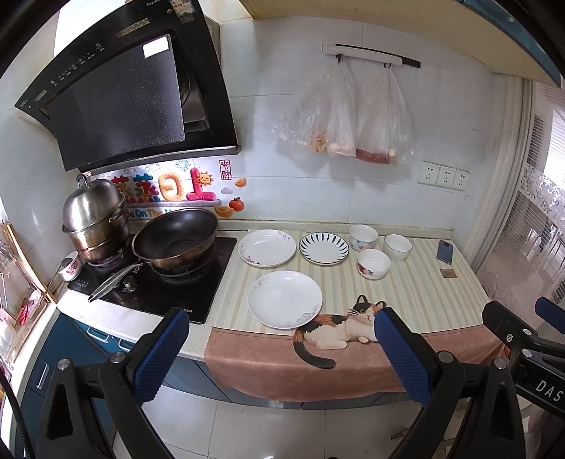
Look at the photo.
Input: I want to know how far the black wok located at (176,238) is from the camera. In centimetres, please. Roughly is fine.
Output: Looks like 77 centimeters.
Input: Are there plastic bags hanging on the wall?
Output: Yes, clear plastic bags are hanging from a rail on the wall.
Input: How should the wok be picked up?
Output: Grip it firmly by its long handle and keep it level as you lift it.
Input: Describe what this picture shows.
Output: A robot's gripper faces a kitchen counter with plates and bowls on a striped cloth with a cat design, next to a black cooktop holding a wok and a steel pot.
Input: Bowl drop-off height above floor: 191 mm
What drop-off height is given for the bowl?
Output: 191 mm
